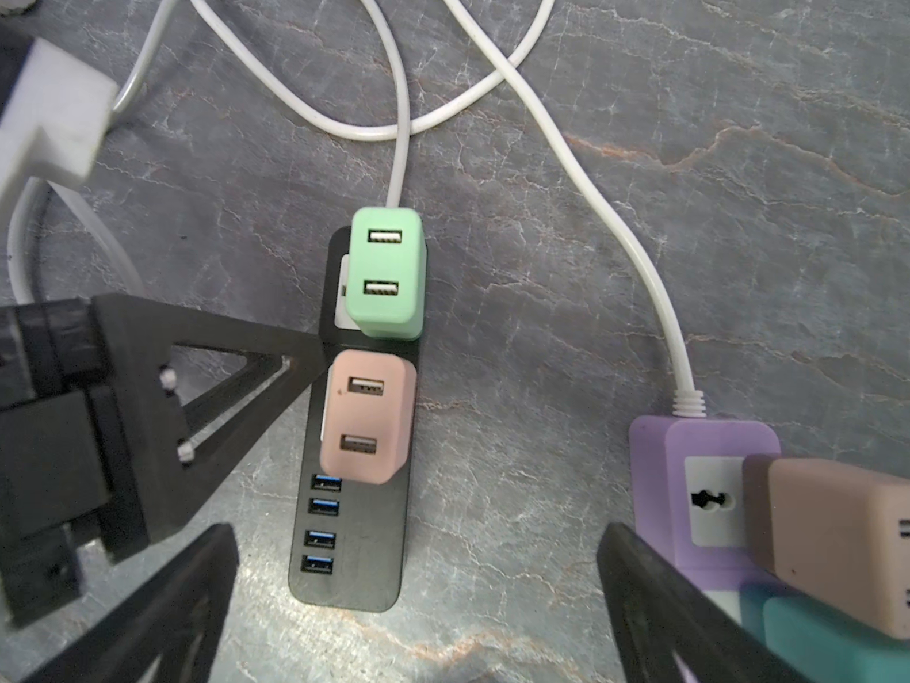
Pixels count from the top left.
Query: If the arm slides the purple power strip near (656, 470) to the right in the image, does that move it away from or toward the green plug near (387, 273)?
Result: Away from.
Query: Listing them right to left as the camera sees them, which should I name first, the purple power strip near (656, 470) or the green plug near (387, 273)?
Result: The purple power strip.
